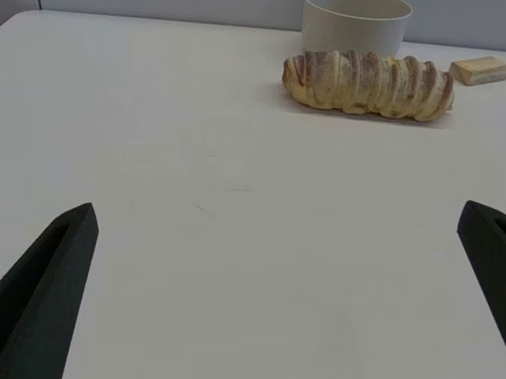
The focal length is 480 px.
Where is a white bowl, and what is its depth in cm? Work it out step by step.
Location: (362, 30)
Opposite edges: (302, 17), (406, 23)
Span in the image = √((406 − 302)² + (23 − 17)²) = 104 px
Physical span ≈ 10.3 cm
Depth = focal length × physical span ÷ span in the image = 480 × 10.3 ÷ 104 = 47.5 cm
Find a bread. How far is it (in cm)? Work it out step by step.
Location: (349, 82)
Opposite edges: (283, 75), (453, 92)
Span in the image = √((453 − 283)² + (92 − 75)²) = 171 px
Physical span ≈ 14.7 cm
Depth = focal length × physical span ÷ span in the image = 480 × 14.7 ÷ 171 = 41.3 cm
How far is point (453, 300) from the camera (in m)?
0.27
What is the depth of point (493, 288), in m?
0.11
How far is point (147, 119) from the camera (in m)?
0.40
